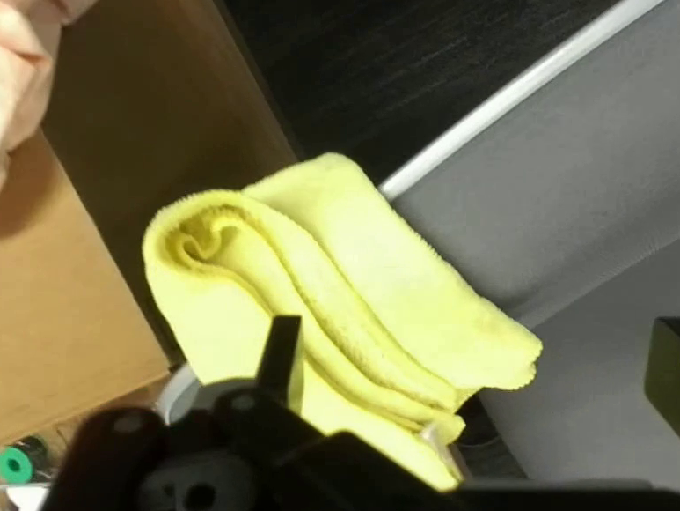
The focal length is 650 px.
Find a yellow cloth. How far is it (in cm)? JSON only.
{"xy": [296, 245], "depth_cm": 24.7}
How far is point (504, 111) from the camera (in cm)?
23.4
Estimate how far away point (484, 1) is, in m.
1.218
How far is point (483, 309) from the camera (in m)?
0.258
